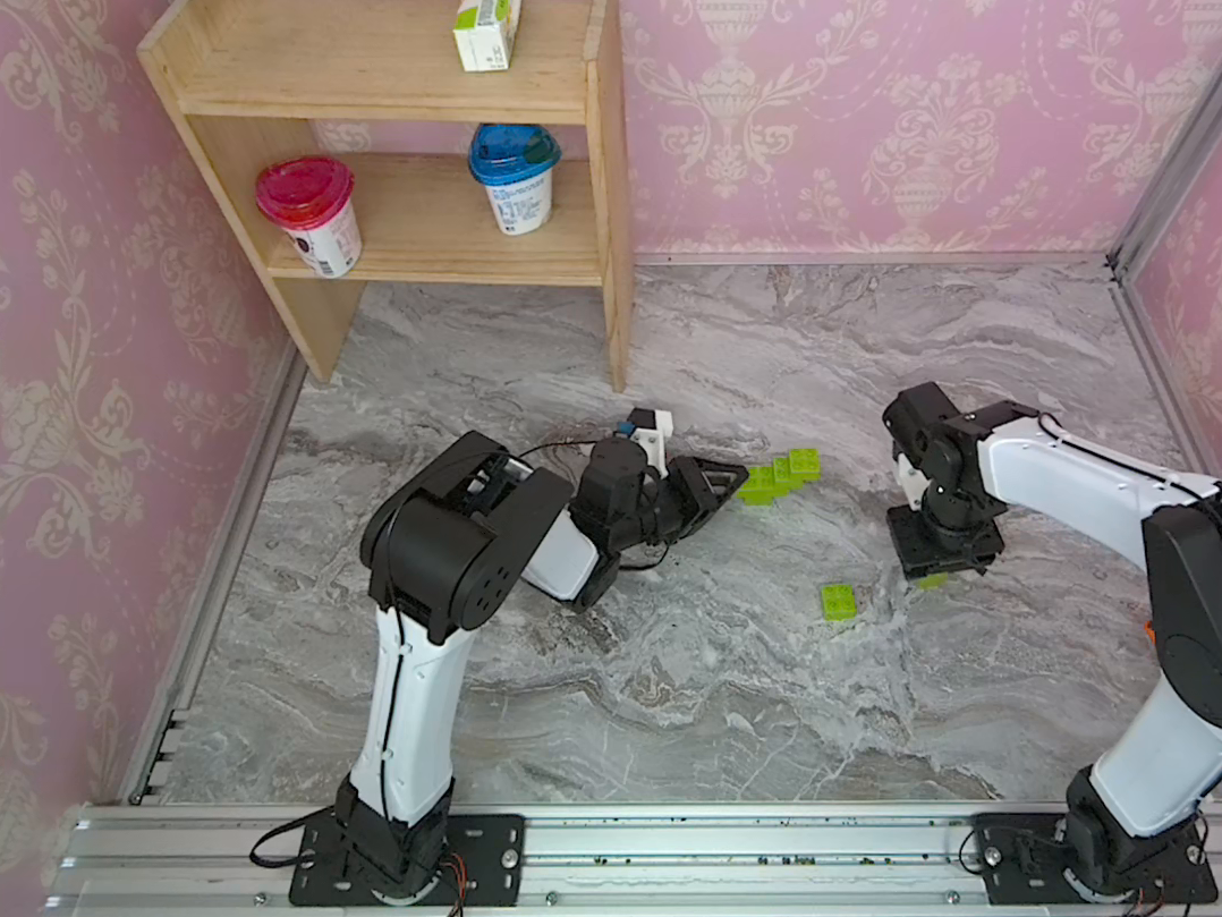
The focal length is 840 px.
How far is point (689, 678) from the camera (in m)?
0.86
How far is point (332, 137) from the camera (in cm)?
110.4
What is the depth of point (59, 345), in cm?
76.0
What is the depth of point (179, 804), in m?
0.79
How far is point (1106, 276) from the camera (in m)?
1.24
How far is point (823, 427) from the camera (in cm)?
105.0
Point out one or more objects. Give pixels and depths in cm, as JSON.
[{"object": "blue lid cup", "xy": [515, 161], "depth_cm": 88.9}, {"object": "pink lid cup", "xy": [312, 198], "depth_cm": 83.8}, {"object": "wooden shelf unit", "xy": [341, 141], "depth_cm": 110.7}, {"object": "aluminium base rail", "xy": [864, 893], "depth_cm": 74.5}, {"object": "white green carton box", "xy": [486, 23], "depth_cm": 76.2}]
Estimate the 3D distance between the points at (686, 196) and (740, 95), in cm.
17.4
